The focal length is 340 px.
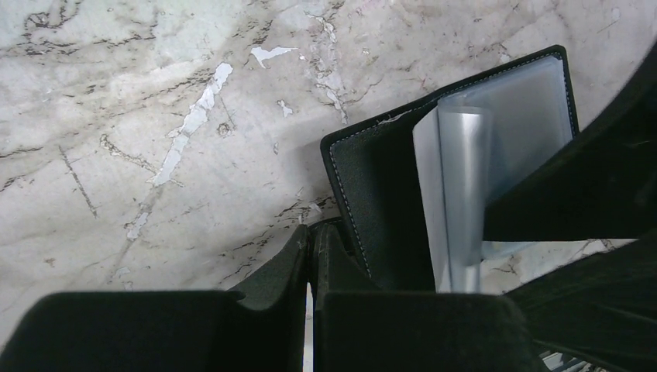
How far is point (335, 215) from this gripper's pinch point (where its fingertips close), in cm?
2.8

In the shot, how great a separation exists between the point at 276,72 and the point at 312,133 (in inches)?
1.30

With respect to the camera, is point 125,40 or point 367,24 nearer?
point 125,40

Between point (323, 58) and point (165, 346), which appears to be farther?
point (323, 58)

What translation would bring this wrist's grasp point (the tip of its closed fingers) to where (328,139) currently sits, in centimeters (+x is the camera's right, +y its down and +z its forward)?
(0.6, -4.3, 1.2)

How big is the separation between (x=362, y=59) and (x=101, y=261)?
6.06 inches

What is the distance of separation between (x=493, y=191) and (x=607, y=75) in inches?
4.51

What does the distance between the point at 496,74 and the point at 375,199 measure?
0.312 ft

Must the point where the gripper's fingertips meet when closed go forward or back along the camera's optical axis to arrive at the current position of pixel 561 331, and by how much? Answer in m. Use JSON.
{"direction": "back", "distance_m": 0.039}

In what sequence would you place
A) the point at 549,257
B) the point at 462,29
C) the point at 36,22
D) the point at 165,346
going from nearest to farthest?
the point at 165,346, the point at 36,22, the point at 462,29, the point at 549,257

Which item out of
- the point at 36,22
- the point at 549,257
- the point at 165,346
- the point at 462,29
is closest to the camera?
the point at 165,346

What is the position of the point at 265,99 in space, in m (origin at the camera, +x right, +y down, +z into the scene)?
(-0.031, -0.042, 0.157)

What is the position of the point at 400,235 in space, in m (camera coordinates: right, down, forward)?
(0.037, 0.024, 0.177)

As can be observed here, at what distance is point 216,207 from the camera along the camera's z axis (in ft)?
0.521

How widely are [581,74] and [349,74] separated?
5.81 inches

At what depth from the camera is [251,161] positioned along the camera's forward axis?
160 millimetres

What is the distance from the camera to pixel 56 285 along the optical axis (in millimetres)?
147

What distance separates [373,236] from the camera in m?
0.175

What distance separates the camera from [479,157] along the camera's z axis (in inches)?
6.66

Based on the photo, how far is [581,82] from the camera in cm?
20.2

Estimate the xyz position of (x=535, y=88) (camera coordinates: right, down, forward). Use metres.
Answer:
(0.110, -0.055, 0.180)

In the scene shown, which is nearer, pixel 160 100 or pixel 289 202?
pixel 160 100

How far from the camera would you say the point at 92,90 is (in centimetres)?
13.8

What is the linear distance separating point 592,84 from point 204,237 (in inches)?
9.51

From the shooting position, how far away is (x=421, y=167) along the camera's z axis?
16.7cm

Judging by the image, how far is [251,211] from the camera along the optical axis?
0.164m

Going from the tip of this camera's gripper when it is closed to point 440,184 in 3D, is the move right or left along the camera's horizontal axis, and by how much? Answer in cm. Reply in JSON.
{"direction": "right", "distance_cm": 6.3}
